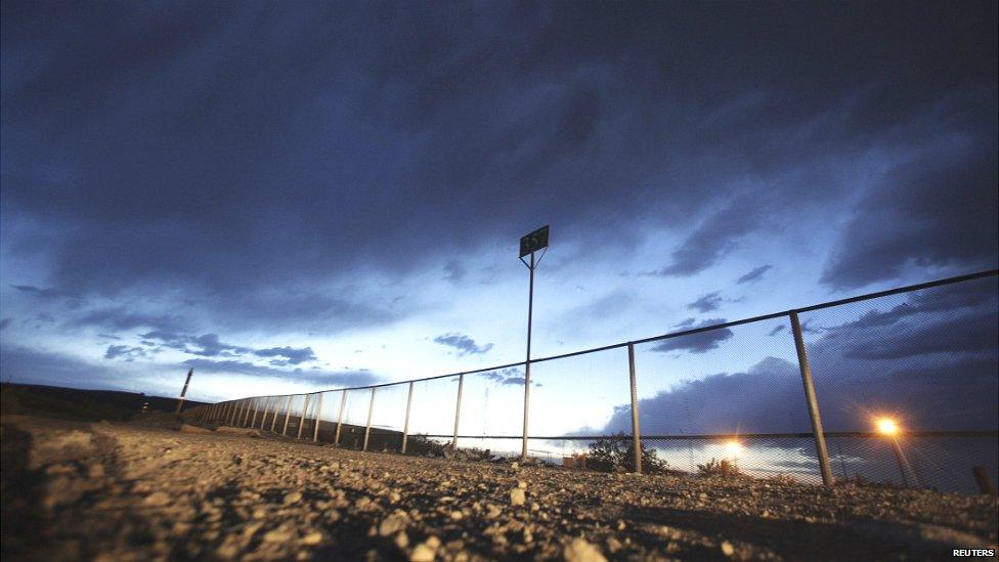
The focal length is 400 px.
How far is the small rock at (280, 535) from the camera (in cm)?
192.9
